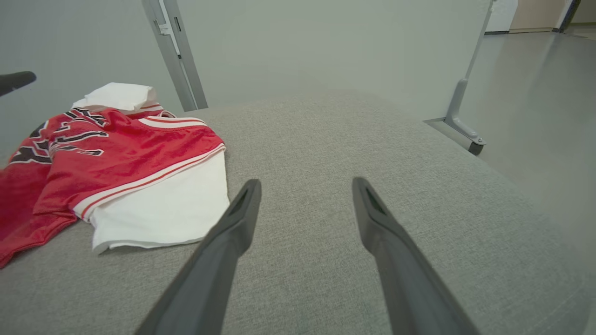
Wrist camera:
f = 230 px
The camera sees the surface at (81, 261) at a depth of nineteen centimetres.
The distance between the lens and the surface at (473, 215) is twenty-two centimetres.
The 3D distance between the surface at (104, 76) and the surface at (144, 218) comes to sixty-three centimetres.
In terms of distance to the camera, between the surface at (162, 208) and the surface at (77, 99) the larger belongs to the surface at (77, 99).
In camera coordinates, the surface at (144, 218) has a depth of twenty-one centimetres.
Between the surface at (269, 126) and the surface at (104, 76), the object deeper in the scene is the surface at (104, 76).
